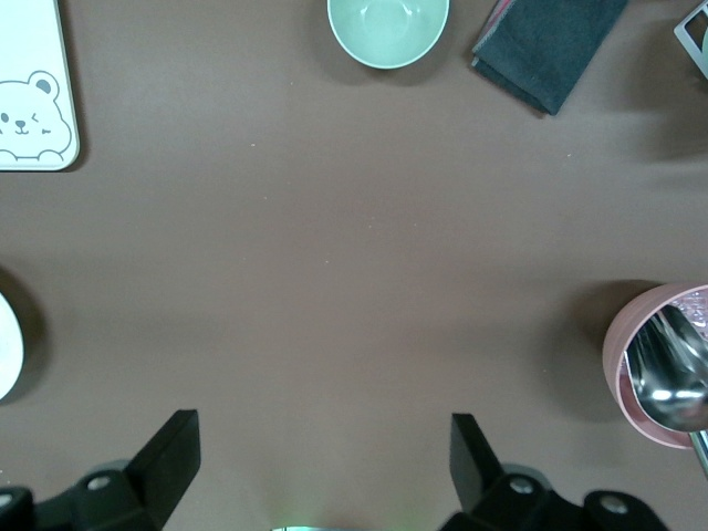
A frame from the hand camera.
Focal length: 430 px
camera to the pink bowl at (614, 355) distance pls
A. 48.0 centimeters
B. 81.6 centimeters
A.
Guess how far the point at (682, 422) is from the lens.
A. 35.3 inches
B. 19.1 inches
B.
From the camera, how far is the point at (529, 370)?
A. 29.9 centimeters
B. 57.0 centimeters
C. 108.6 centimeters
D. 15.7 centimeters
B.
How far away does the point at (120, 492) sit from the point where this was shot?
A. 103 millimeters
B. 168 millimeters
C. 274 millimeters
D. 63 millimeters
A.
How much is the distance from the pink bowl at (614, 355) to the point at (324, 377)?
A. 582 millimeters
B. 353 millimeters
B.
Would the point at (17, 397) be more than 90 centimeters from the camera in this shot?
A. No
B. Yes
A.
